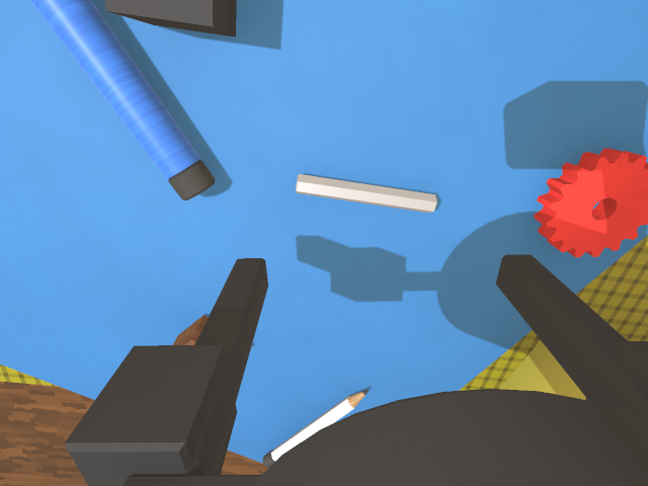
Q: Is pixel (6, 474) more in the foreground than the gear at (584, 191)?
A: nope
Q: What's the z-distance of pixel (317, 376) from the camera? Tell me briefly.
A: 207 mm.
Q: distance from camera to the marker at (127, 92)? Tell me briefly.
A: Depth: 121 mm.
